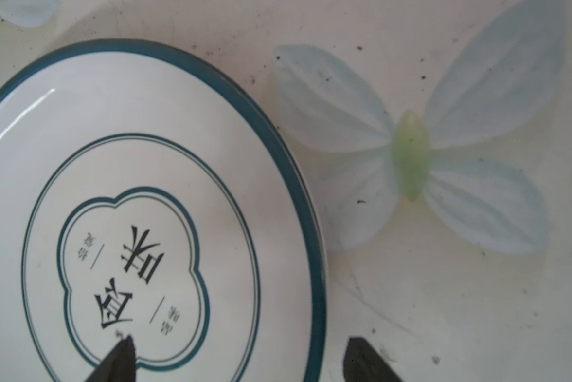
Query: If the camera swivels sideways, in which direction, right or left, is the white plate located at column 10, row 225 lost before it is ever centred?
A. left
B. right
Result: B
Query: Assuming x increases rightward, does the white plate located at column 10, row 225 have a smaller x-coordinate than the image's centre pixel?
A. yes
B. no
Result: A
